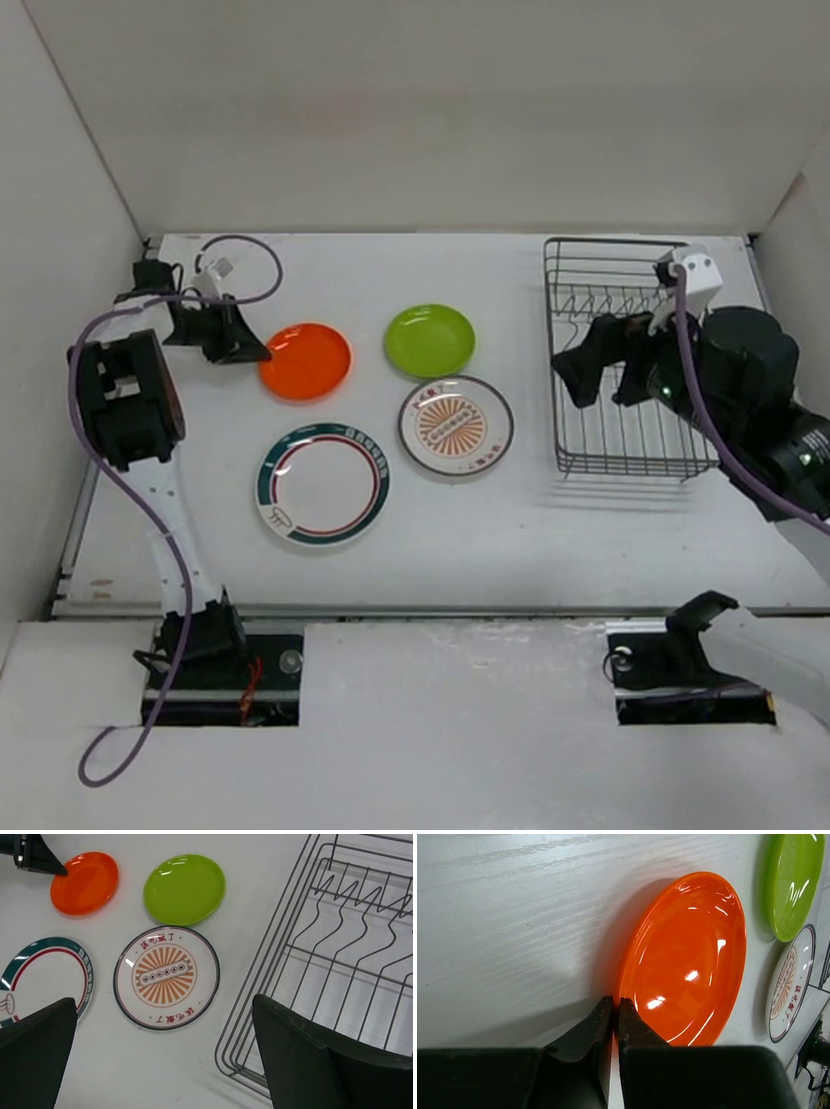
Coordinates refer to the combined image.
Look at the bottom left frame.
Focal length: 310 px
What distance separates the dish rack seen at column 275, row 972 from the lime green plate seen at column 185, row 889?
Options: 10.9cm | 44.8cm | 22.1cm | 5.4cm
22.1cm
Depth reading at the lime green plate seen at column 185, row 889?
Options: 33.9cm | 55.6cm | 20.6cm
55.6cm
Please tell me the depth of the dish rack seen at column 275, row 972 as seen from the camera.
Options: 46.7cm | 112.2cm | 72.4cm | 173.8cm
46.7cm
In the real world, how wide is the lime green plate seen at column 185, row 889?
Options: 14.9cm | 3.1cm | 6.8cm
14.9cm
